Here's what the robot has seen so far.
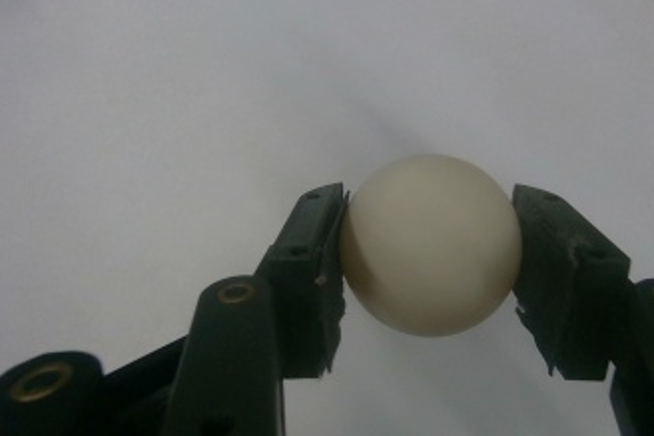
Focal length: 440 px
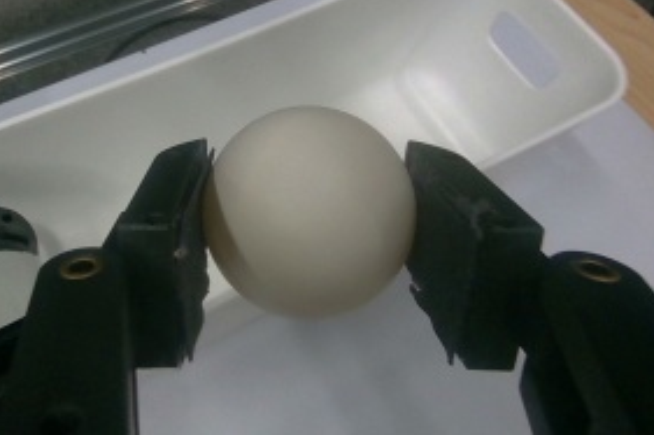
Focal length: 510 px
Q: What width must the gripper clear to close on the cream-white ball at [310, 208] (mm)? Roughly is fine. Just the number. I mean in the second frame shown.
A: 38
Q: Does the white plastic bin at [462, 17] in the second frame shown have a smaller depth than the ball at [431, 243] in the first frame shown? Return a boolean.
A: false
